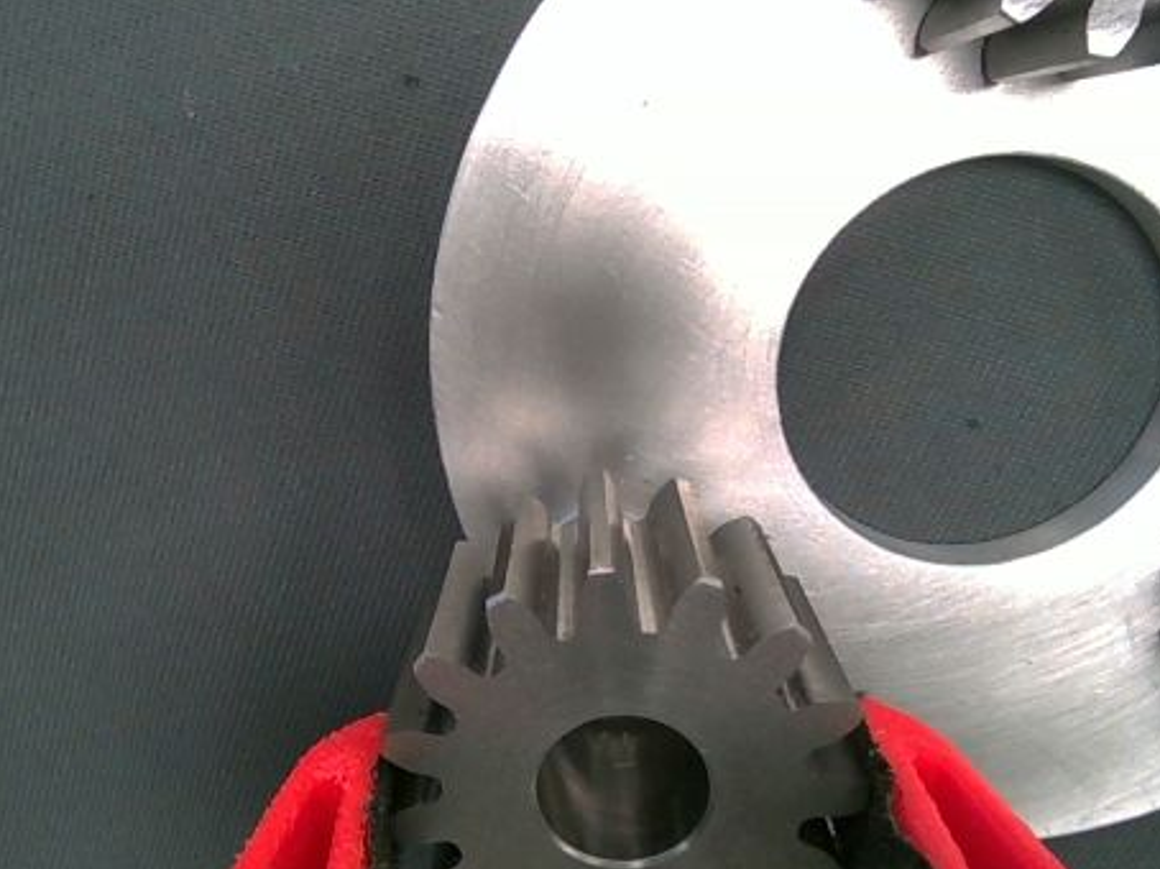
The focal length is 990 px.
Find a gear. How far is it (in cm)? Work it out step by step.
Position in the image: (637, 752)
Edges: (408, 842), (819, 636)
Size in the image = √((819 - 408)² + (842 - 636)²) = 460 px
Actual size ≈ 4.0 cm
Distance = focal length × actual size / size in the image = 990 × 4.0 / 460 = 8.6 cm
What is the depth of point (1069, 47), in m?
0.090
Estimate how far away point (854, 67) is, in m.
0.112
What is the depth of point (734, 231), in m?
0.119
